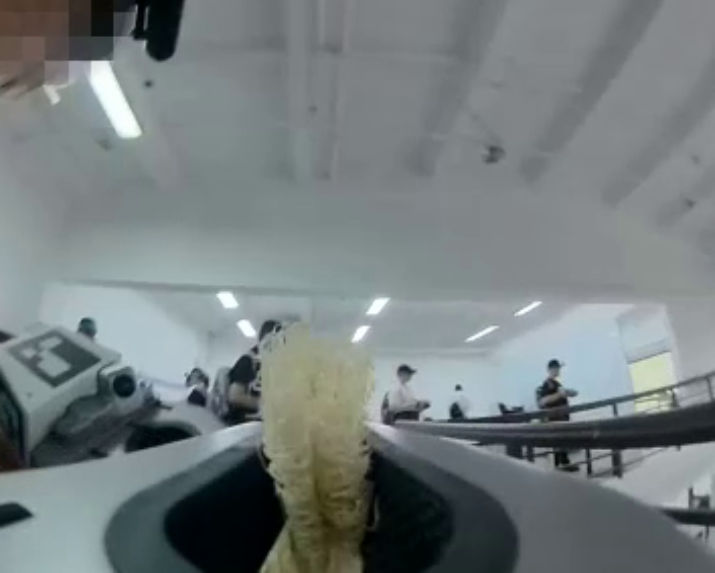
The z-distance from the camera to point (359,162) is 3.18 meters.
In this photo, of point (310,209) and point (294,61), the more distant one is point (310,209).
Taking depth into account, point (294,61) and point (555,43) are 2.29 meters apart.
